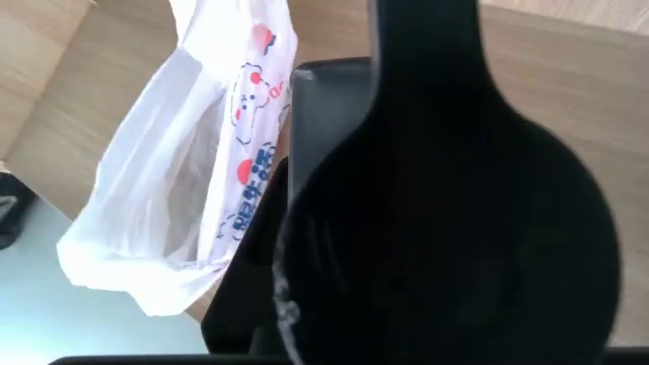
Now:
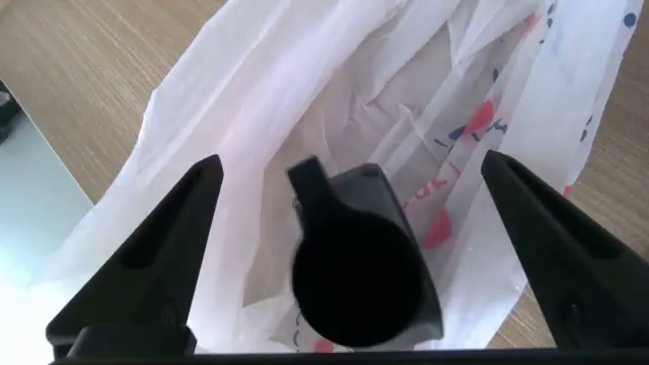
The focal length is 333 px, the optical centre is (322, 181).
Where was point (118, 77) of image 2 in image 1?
[89, 166]
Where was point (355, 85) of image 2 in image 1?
[205, 141]
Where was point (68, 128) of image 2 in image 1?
[67, 201]
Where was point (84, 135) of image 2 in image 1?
[77, 203]
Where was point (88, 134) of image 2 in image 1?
[79, 201]
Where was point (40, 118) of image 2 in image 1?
[50, 200]
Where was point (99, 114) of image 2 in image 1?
[83, 189]
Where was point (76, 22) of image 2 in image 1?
[59, 140]
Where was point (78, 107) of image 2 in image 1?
[70, 188]
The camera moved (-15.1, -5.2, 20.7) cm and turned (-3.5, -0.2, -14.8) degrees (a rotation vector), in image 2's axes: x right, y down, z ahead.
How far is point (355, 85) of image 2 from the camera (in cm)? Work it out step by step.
Same point in image 1: (205, 141)
Lens distortion: small
With the camera's turn undone = (205, 141) rotated by (3.5, 0.2, 14.8) degrees = (222, 92)
Disparity in x = 222 - 355 = -133 px
Pixels from centre = 222 - 322 = -100 px
Depth = (focal length * move right - pixels from centre * move ahead) / disparity = (333 * (-15.1) - (-100) * 20.7) / (-133) = (-5028.3 - (-2070)) / (-133) = -2958.3 / (-133) = 22.2 cm
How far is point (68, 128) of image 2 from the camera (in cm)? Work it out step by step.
Same point in image 1: (67, 201)
Lens distortion: small
With the camera's turn undone = (67, 201) rotated by (3.5, 0.2, 14.8) degrees = (74, 115)
Disparity in y = 115 - 128 = -13 px
Pixels from centre = 115 - 181 = -66 px
Depth = (focal length * move down - pixels from centre * move ahead) / disparity = (333 * (-5.2) - (-66) * 20.7) / (-13) = (-1731.6 - (-1366.2)) / (-13) = -365.4 / (-13) = 28.1 cm
